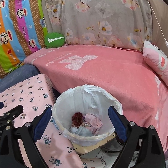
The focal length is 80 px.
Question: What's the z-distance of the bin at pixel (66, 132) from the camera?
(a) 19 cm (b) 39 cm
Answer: (a) 19 cm

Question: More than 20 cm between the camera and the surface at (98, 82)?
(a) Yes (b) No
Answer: (a) Yes

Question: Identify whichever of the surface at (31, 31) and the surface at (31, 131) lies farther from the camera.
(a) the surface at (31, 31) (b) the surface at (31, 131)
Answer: (a) the surface at (31, 31)

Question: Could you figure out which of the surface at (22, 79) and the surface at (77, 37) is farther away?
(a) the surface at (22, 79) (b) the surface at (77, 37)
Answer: (b) the surface at (77, 37)

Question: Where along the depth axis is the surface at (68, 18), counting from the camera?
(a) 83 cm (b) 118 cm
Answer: (a) 83 cm

